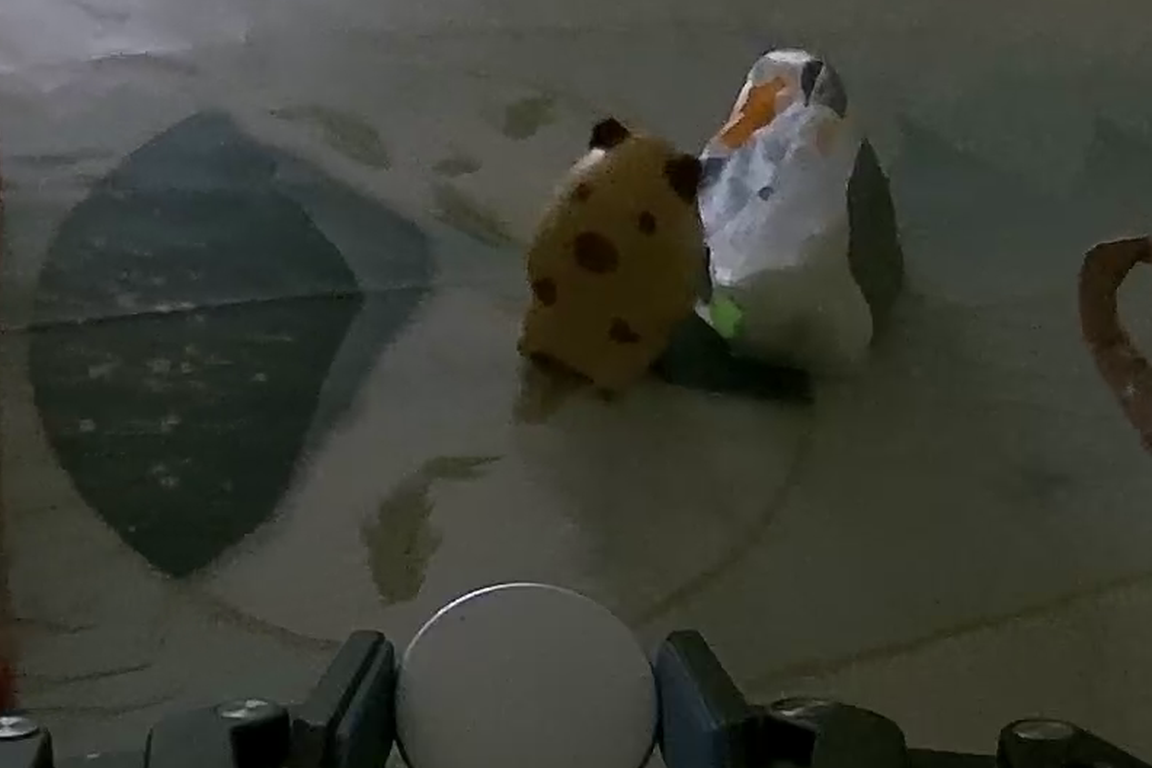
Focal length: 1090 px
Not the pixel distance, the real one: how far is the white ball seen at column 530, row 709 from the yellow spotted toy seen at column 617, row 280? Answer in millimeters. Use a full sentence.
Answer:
The yellow spotted toy seen at column 617, row 280 lies at a distance from the white ball seen at column 530, row 709 of about 162 millimeters.
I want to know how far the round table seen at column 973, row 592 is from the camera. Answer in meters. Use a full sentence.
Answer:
The z-distance from the camera to the round table seen at column 973, row 592 is 0.290 meters.
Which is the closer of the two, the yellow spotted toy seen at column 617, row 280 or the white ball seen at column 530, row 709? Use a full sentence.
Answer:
Of the yellow spotted toy seen at column 617, row 280 and the white ball seen at column 530, row 709, the shallower in depth is the white ball.
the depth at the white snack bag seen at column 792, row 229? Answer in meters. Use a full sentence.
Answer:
The white snack bag seen at column 792, row 229 sits 0.294 meters from the camera.
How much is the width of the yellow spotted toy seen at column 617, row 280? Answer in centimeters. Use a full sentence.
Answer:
The real width of the yellow spotted toy seen at column 617, row 280 is roughly 5.0 centimeters.
